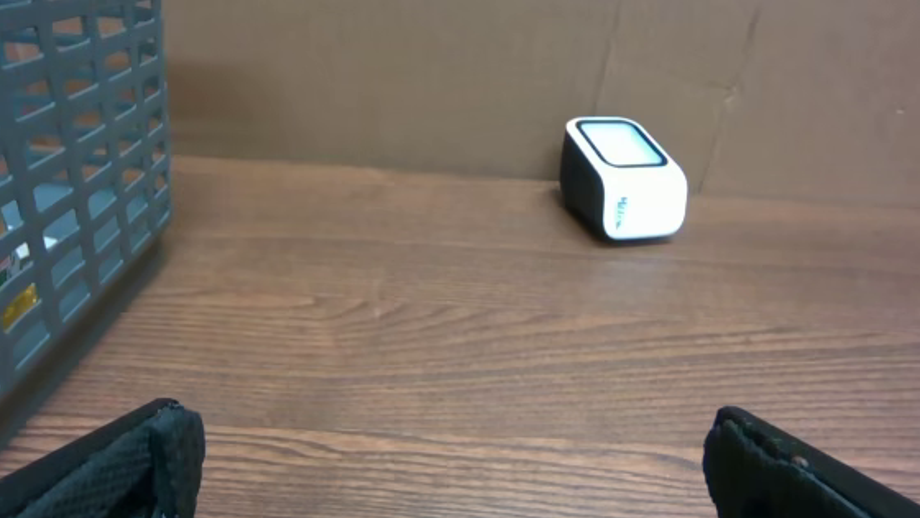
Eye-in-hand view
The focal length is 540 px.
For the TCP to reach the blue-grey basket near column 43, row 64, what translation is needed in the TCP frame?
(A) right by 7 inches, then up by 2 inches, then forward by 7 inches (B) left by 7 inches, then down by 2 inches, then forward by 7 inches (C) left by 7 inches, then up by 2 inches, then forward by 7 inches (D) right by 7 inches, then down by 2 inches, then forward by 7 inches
(C)
